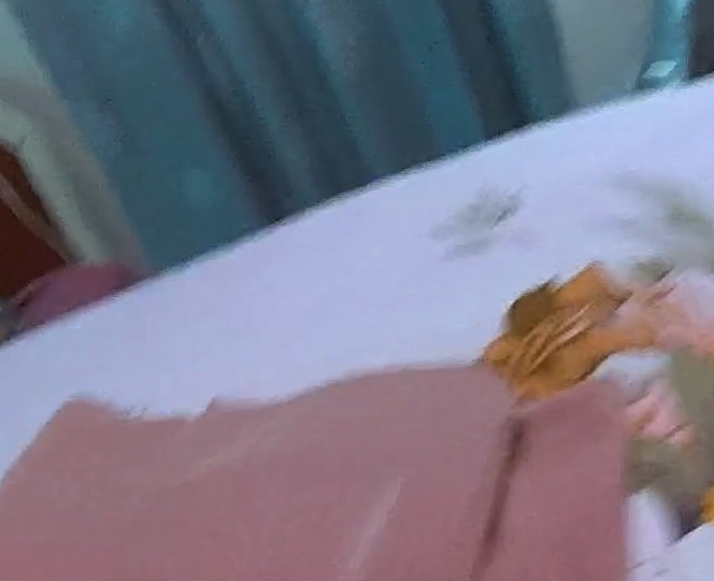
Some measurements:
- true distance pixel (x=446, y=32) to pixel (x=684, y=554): 44 in
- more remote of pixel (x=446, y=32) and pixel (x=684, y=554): pixel (x=446, y=32)
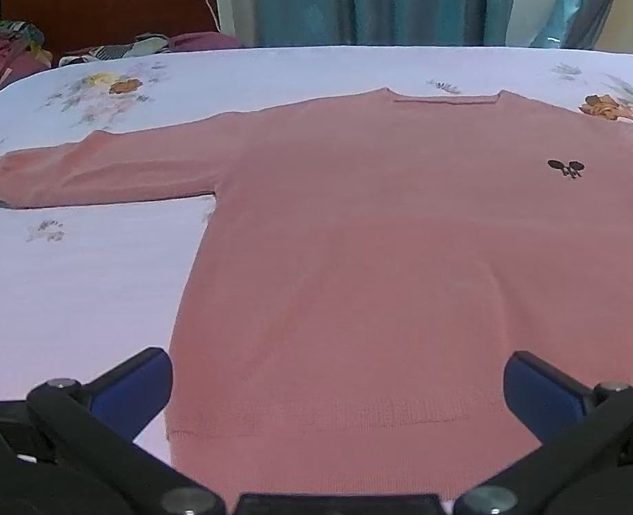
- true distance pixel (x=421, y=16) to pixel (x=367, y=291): 56 in
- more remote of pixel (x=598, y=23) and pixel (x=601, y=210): pixel (x=598, y=23)
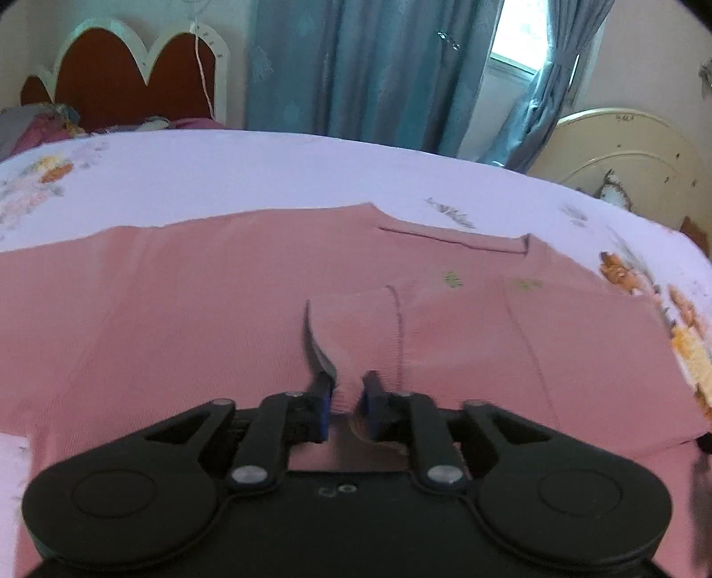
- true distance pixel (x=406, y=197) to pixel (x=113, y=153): 16 in
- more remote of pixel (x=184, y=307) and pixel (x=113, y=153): pixel (x=113, y=153)
